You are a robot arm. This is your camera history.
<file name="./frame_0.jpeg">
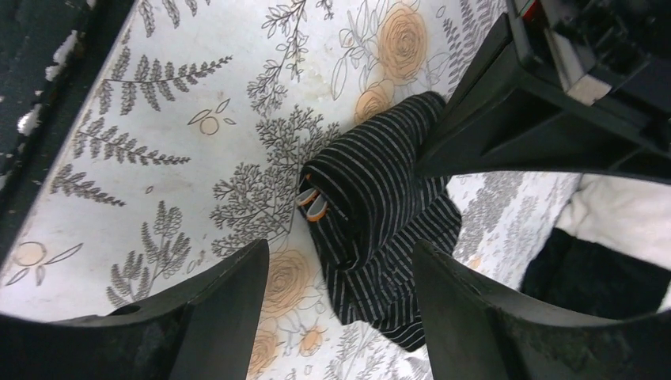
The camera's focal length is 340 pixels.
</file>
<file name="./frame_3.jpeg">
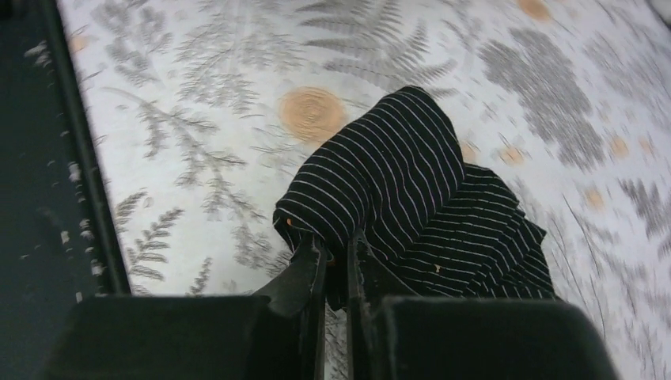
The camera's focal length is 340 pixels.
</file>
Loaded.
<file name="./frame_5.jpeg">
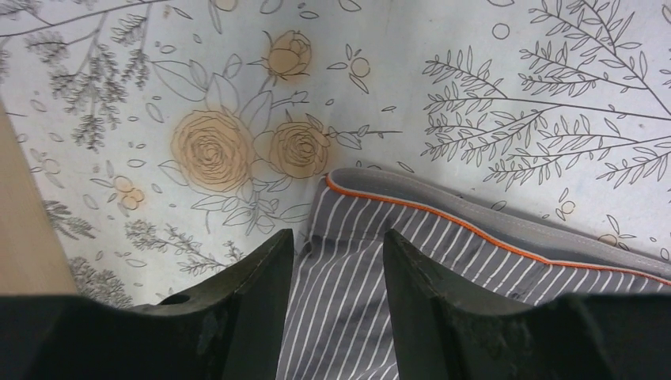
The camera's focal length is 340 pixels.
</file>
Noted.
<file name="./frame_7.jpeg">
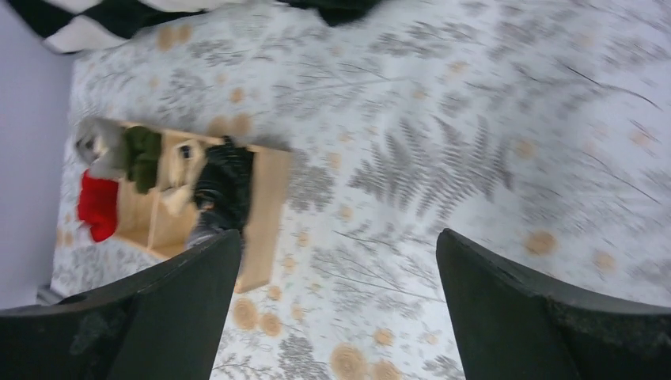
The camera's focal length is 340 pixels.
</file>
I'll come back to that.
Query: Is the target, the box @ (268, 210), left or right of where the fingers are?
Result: The answer is left.
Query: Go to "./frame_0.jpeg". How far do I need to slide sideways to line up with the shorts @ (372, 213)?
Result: For the shorts @ (372, 213): 17 millimetres to the right.
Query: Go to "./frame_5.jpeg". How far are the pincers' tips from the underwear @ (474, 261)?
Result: Roughly 68 millimetres.
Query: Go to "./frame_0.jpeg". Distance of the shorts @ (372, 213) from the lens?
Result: That's 163 millimetres.
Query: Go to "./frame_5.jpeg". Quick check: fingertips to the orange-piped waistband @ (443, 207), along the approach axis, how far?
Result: Approximately 13 millimetres.
